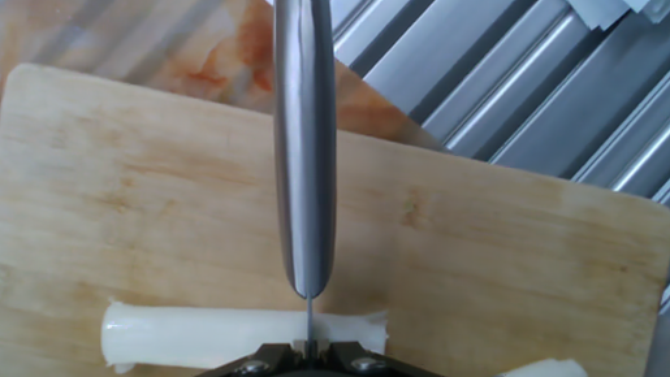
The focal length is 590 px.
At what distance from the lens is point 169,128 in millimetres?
282

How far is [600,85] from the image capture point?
0.312 meters

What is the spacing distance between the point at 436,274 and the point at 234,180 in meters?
0.109

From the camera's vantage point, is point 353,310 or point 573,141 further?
point 573,141

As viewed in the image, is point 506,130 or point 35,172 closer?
point 35,172

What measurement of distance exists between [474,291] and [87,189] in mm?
194

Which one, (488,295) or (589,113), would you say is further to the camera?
(589,113)

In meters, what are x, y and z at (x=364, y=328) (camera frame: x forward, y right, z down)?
(0.277, 0.014, 0.066)

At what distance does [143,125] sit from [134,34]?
5.2 centimetres

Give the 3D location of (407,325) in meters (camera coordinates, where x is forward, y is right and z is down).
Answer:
(0.289, 0.036, 0.067)

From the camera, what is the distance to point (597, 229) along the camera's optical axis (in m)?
0.292

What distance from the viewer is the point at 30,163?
28.0 cm

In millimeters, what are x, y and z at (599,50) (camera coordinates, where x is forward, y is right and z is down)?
(312, 138, -72)

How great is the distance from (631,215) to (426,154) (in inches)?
4.13

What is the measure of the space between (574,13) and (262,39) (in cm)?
16.3

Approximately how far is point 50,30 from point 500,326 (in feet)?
0.886

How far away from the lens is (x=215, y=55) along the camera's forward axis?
301mm

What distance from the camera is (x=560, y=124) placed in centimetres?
31.1

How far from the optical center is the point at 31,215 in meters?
0.281

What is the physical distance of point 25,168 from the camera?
28.0 cm

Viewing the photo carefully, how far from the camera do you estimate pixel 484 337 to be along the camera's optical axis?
0.291 meters
